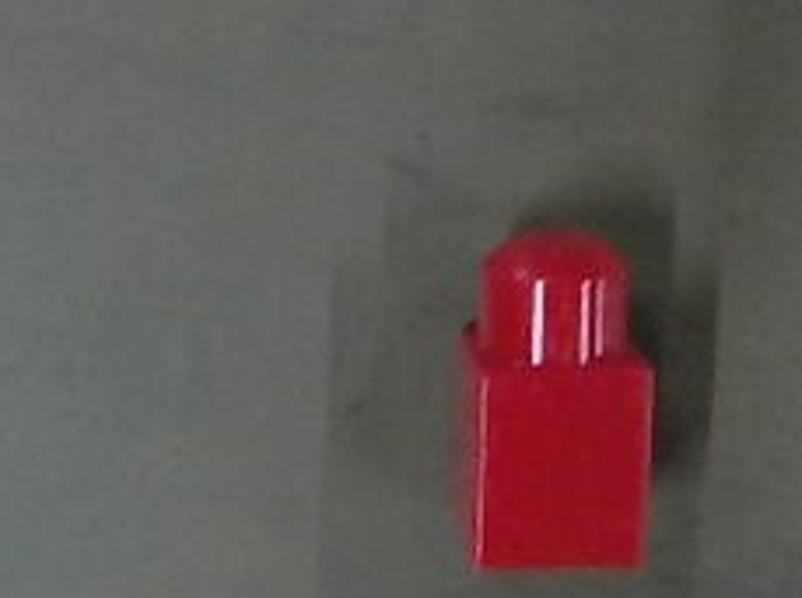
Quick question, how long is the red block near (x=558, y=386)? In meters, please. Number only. 0.059
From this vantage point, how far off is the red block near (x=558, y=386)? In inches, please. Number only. 11.2
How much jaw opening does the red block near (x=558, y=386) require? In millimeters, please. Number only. 33
